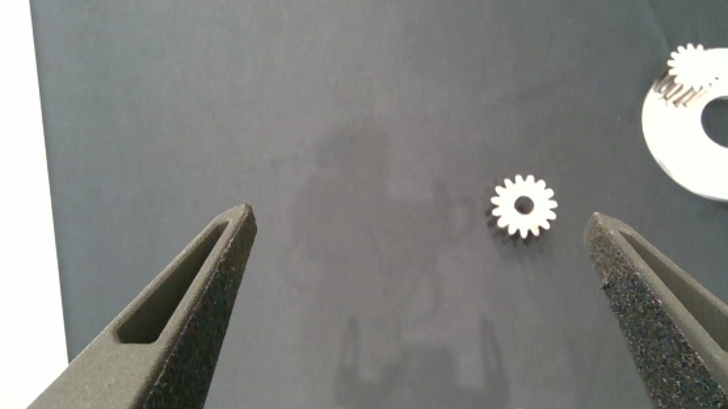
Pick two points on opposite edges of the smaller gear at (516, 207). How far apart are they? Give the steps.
True size: about 4.7 cm
Opposite edges: (494, 215), (551, 197)
Size in pixels = sqrt((551 - 494)^2 + (215 - 197)^2) = 60 px
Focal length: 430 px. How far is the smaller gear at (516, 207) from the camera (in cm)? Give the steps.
Depth = focal length * true size / size in pixels = 430 * 4.7 / 60 = 33.7 cm
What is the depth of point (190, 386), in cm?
8.2
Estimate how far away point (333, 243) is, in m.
0.361
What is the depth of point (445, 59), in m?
0.392
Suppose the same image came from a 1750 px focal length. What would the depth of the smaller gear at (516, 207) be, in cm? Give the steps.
Depth = focal length * true size / size in pixels = 1750 * 4.7 / 60 = 137.1 cm
